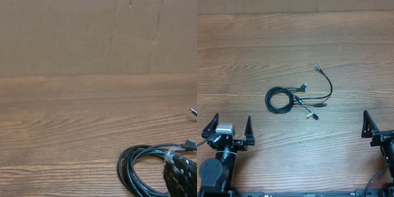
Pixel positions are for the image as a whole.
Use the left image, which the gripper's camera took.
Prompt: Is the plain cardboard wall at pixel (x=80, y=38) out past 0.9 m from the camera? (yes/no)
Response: No

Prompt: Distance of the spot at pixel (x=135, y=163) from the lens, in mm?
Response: 307 mm

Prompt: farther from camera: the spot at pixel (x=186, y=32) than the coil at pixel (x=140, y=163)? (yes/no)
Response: Yes

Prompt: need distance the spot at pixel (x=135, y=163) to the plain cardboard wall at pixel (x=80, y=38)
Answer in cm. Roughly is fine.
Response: 42 cm

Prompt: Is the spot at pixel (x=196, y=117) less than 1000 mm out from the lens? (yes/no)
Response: Yes

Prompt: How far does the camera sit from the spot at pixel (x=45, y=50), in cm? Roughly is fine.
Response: 56 cm

